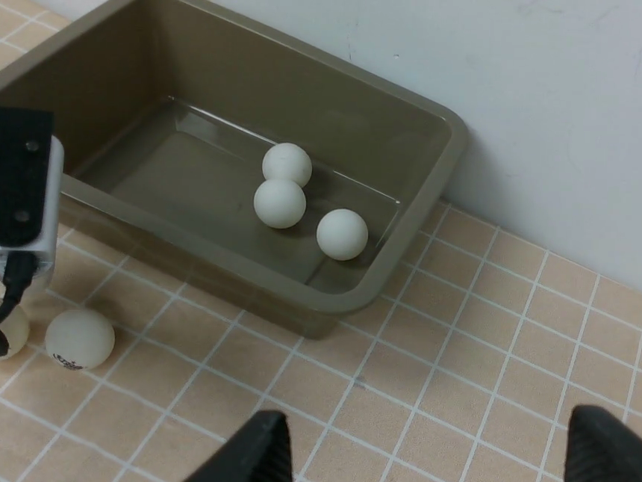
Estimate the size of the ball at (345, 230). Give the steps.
True size ≈ 4.0 cm
Edge pixels: (324, 252), (360, 216)
Size in the image = sqrt((360 - 324)^2 + (252 - 216)^2) = 51 px
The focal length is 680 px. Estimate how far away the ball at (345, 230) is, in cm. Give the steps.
Distance from the camera = focal length * true size / size in the image = 680 * 4.0 / 51 = 53.3 cm
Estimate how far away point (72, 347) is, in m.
0.423
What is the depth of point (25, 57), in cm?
49.0
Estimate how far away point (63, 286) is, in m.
0.483
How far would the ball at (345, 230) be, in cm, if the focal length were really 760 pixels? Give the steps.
Distance from the camera = focal length * true size / size in the image = 760 * 4.0 / 51 = 59.6 cm
